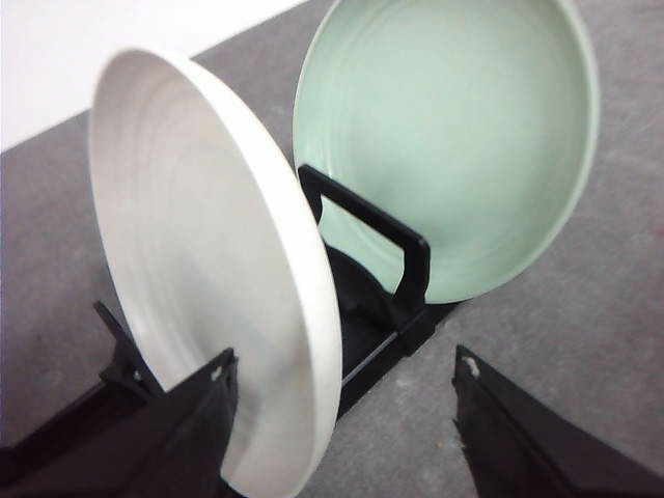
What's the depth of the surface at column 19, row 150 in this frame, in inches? 21.0
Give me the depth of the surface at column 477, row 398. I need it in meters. 0.104
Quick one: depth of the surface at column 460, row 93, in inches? 11.2
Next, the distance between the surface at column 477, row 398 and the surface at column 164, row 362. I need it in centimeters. 23.7
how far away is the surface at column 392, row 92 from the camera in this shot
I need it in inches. 12.3
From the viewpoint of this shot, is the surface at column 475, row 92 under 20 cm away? Nope.
